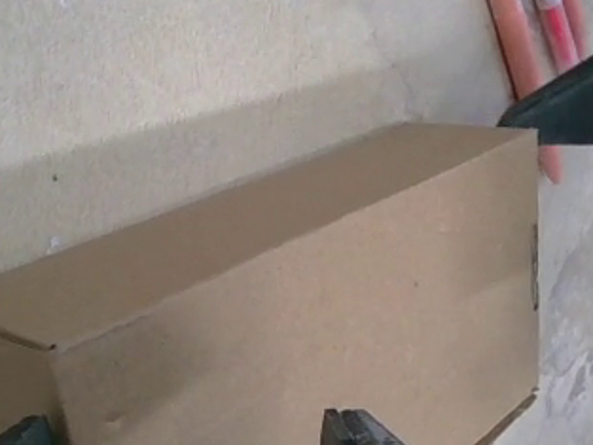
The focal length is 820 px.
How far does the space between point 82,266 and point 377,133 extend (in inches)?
5.21

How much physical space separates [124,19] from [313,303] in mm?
85

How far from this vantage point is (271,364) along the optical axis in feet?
0.582

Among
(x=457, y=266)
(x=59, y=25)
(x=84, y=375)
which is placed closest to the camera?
(x=84, y=375)

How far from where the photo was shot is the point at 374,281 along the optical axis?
0.203 metres

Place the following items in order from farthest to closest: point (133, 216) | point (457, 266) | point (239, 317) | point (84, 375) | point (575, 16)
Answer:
point (575, 16), point (457, 266), point (133, 216), point (239, 317), point (84, 375)

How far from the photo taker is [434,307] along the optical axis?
22.6 cm

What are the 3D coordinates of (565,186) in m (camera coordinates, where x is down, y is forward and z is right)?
(-0.017, 0.407, 0.130)

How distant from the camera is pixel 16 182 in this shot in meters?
0.184

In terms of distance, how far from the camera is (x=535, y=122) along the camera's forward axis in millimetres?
274

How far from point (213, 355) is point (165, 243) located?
3.6cm

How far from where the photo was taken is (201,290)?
160mm

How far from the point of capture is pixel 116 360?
0.146 metres

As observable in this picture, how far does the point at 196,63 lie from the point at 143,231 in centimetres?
5.1

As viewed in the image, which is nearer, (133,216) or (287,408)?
(287,408)

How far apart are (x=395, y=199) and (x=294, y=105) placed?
62 mm

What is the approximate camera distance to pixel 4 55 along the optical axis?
180mm

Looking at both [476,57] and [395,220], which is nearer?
[395,220]

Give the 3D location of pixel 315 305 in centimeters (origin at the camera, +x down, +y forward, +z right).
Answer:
(1.9, 18.7, 0.4)

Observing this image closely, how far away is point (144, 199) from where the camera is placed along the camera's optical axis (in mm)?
213

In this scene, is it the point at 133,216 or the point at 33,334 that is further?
the point at 133,216

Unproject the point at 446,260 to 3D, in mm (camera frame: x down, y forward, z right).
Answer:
(11, 228, 41)

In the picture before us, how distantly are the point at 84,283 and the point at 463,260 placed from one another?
0.113m
